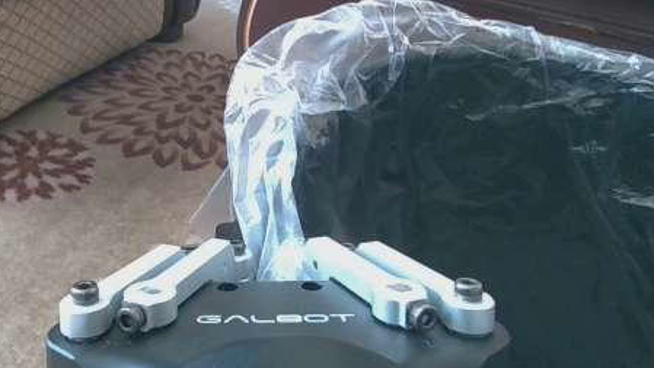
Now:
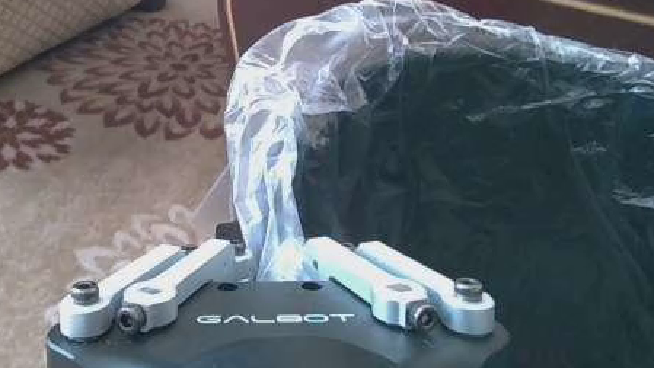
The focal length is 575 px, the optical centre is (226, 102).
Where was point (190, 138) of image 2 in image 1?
[206, 169]
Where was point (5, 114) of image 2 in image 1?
[27, 143]
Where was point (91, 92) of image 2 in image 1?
[110, 122]
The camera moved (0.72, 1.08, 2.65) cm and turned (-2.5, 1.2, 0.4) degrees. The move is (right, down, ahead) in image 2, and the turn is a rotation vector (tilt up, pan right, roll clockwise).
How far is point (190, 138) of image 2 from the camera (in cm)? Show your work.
In image 1: (206, 169)
Lens distortion: small
Corrected for the turn = (206, 169) rotated by (2.5, -1.2, -0.4) degrees = (194, 144)
Disparity in y = 144 − 138 = 6 px, too small to triangulate
Depth ≈ 98.7 cm
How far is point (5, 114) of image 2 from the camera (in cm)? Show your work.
In image 1: (27, 143)
Lens distortion: small
Corrected for the turn = (27, 143) rotated by (2.5, -1.2, -0.4) degrees = (14, 119)
Disparity in x = 14 − 5 = 9 px, too small to triangulate
Depth ≈ 96.1 cm
